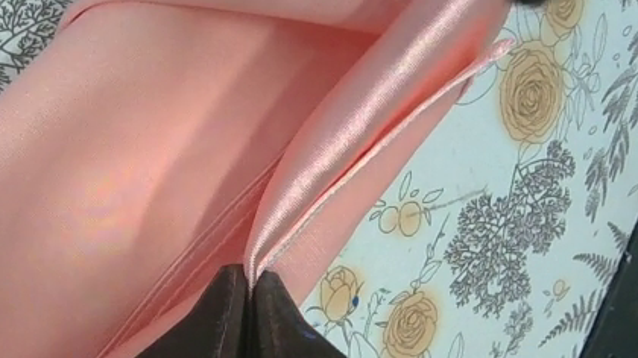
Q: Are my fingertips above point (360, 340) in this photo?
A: Yes.
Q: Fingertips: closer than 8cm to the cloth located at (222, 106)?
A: Yes.
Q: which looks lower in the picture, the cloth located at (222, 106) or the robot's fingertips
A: The robot's fingertips.
